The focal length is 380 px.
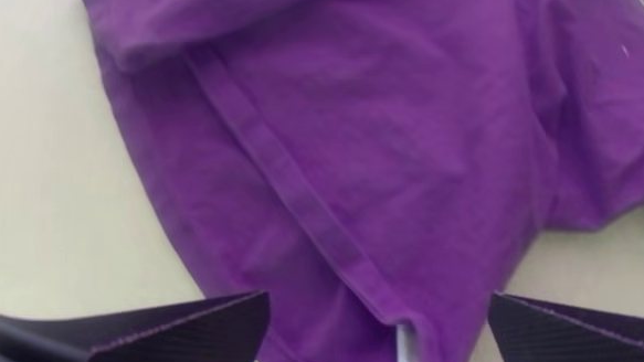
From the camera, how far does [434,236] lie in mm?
199

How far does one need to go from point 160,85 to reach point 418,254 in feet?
0.586

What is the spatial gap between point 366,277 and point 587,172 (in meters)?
0.169

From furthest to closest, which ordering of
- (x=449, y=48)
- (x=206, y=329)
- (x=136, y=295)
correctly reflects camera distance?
(x=449, y=48), (x=136, y=295), (x=206, y=329)

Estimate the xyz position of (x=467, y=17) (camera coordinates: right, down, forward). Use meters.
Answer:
(0.093, -0.112, 0.224)

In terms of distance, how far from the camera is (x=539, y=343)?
7.1 cm

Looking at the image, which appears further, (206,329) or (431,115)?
(431,115)

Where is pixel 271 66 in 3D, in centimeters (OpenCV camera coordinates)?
(-3.0, -6.6, 21.3)

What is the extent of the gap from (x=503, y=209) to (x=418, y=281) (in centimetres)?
6.3

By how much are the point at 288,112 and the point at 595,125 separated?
20.9cm

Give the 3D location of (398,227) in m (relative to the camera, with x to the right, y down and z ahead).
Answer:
(0.041, 0.025, 0.201)

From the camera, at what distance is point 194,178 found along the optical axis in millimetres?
203

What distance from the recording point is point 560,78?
0.220 meters

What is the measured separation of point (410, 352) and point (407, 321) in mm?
20

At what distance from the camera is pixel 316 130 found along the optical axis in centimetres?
21.1

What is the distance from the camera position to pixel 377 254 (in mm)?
197

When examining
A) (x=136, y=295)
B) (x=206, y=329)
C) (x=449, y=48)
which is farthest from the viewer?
(x=449, y=48)

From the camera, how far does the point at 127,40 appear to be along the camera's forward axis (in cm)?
19.5

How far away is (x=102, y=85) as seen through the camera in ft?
0.686

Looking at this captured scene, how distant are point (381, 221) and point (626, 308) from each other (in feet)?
0.726

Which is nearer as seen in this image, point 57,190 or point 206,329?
point 206,329

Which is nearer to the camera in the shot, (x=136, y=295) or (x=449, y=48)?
(x=136, y=295)

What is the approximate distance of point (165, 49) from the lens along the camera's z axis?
195 millimetres
